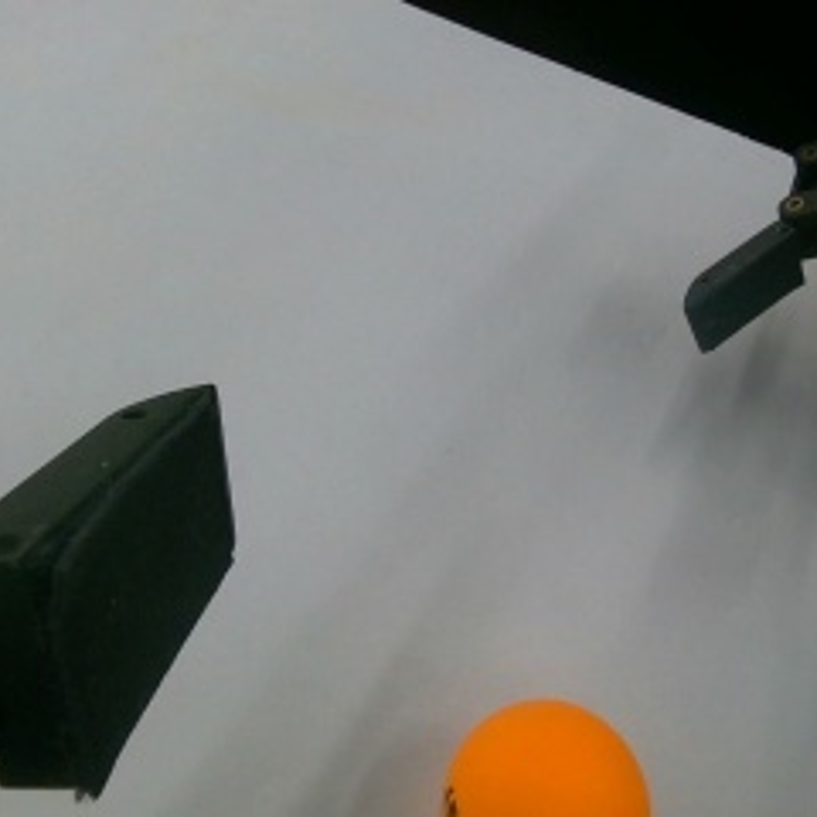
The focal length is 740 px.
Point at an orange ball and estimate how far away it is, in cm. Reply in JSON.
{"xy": [546, 760], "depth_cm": 13.1}
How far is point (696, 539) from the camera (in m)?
0.215
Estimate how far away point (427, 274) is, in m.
0.269
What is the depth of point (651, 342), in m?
0.268
